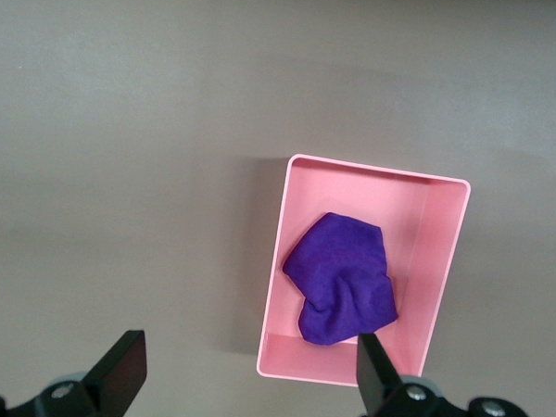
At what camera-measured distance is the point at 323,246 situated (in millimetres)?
565

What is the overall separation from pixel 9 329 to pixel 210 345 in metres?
0.340

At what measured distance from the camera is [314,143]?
548 mm

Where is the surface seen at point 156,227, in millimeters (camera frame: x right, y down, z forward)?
(-194, 30, 569)

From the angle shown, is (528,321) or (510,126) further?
(528,321)

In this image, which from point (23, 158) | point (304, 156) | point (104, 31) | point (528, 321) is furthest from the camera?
point (528, 321)

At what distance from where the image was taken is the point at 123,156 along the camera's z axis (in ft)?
1.789

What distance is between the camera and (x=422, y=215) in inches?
22.62

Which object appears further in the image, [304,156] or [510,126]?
[510,126]

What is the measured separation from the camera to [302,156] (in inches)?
17.80

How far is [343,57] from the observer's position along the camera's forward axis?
0.524 meters

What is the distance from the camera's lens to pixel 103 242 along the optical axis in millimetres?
573

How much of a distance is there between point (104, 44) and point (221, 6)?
0.179m

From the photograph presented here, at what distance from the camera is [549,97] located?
0.540 meters

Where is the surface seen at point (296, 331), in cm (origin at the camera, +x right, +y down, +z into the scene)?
(3.2, 21.0, 61.2)

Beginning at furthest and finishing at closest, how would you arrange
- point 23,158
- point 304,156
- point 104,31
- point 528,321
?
point 528,321
point 23,158
point 104,31
point 304,156

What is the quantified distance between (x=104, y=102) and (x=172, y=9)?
167 mm

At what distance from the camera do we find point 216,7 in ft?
1.663

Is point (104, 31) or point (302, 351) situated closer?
point (104, 31)

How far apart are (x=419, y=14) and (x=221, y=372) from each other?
0.653 meters

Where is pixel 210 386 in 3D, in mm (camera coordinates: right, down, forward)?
(-119, 317, 632)

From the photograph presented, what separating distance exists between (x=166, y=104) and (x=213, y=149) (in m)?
0.095

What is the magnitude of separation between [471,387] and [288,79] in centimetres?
62.5
